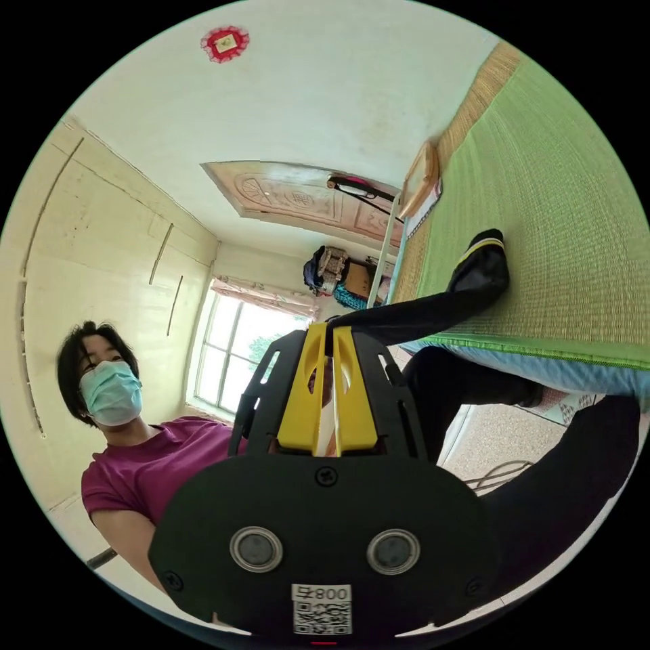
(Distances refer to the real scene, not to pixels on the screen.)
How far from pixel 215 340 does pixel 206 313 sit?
1.928 feet

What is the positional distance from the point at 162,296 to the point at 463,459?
380.9 cm

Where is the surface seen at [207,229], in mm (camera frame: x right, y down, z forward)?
(-2123, -1744, 2650)

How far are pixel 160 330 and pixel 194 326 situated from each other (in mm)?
895

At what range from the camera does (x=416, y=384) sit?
0.44 meters

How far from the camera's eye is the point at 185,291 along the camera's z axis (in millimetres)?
2738

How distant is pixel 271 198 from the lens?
1653 mm

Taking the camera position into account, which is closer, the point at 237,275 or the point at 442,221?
the point at 442,221

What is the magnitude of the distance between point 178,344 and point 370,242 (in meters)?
3.70

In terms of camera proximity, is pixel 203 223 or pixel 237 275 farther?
pixel 237 275

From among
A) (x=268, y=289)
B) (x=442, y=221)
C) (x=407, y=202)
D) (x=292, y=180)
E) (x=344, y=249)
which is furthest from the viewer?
(x=268, y=289)

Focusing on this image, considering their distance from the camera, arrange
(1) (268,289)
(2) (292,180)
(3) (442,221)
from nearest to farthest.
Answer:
(3) (442,221) < (2) (292,180) < (1) (268,289)

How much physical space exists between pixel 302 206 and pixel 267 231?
0.88 m

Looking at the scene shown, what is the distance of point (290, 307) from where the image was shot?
311.7cm

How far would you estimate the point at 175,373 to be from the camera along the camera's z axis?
3016 millimetres

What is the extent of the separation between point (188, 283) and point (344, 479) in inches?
147.93

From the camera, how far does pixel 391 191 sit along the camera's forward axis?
1.12 metres

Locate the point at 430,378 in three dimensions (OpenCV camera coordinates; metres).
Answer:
(0.250, 0.118, 0.424)

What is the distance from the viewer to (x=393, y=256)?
6.741 feet

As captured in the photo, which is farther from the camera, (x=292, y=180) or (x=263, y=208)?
(x=263, y=208)

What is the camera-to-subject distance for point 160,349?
2.49 metres

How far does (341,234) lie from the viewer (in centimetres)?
206.9

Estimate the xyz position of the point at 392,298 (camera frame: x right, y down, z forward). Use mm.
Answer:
(333, -166, 971)
